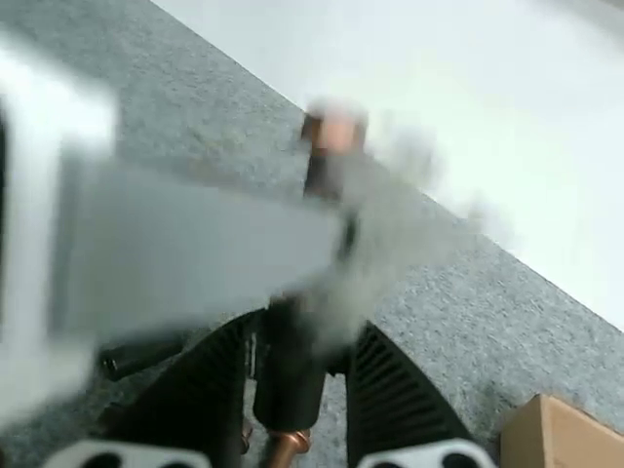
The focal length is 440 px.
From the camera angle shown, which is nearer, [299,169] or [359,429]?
[359,429]

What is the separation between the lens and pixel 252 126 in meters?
0.423

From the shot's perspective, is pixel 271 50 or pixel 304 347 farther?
pixel 271 50

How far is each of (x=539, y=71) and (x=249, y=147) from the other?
0.256 m

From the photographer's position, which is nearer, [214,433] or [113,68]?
[214,433]

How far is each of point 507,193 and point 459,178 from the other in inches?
1.84

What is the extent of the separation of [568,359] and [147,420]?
1.161ft

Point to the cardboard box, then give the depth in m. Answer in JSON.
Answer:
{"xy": [562, 429], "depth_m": 0.244}

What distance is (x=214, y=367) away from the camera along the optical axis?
0.315 feet

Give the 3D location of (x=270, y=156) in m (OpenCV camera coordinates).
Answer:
(-0.047, -0.070, 0.394)

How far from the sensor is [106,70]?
0.395 meters

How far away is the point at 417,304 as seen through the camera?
0.318 m

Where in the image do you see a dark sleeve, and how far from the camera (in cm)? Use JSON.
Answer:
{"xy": [289, 375], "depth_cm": 11.7}

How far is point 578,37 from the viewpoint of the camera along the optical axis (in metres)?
0.348

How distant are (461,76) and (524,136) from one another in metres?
0.078

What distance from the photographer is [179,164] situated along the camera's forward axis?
33.1 centimetres

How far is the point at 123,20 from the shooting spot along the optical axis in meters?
0.497

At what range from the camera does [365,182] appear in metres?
0.108

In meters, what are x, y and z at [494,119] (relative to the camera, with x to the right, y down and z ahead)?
(0.157, -0.105, 0.403)
